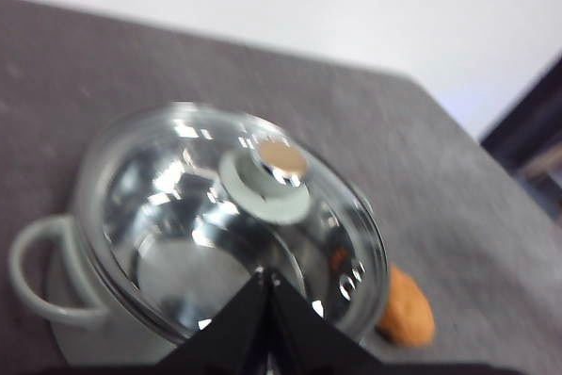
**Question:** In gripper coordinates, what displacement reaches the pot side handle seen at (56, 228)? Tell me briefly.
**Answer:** Shift 5.2 inches left, 1.6 inches down and 5.1 inches forward.

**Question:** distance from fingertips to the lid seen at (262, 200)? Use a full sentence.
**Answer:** The lid is located 6.2 inches from the end effector's fingertips.

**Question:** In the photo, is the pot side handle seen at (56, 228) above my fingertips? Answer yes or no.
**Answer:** Yes.

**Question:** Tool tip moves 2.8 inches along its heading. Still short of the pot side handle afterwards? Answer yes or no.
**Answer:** Yes.

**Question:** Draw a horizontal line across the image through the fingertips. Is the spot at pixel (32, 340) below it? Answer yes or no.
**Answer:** Yes.

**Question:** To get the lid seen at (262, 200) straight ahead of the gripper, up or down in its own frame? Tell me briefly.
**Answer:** Shift down.

